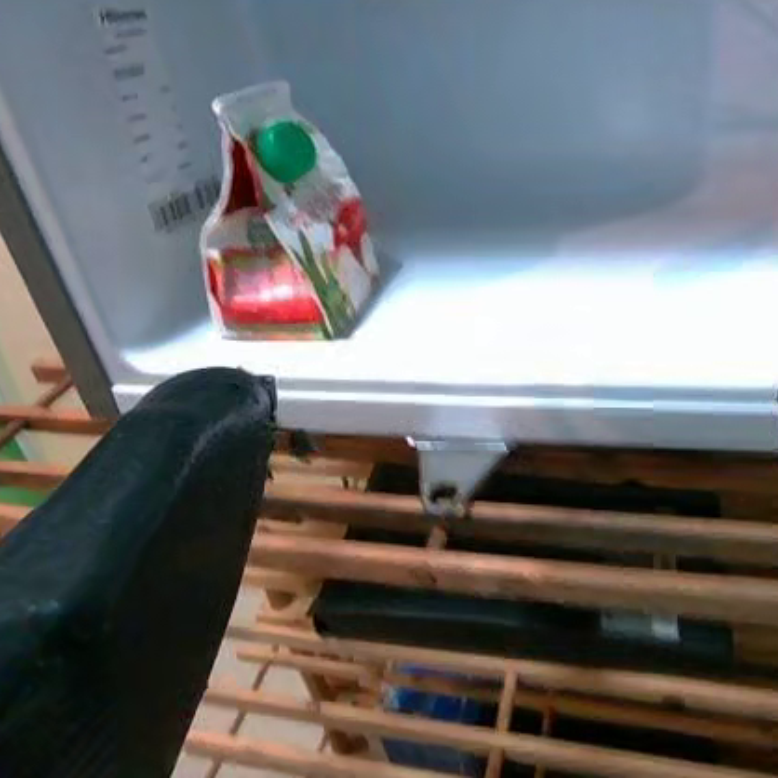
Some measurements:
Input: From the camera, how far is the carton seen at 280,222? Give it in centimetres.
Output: 34.9 cm.
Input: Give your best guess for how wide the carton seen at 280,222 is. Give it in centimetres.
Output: 7.9 cm.
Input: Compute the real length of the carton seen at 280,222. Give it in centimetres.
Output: 12.6 cm.
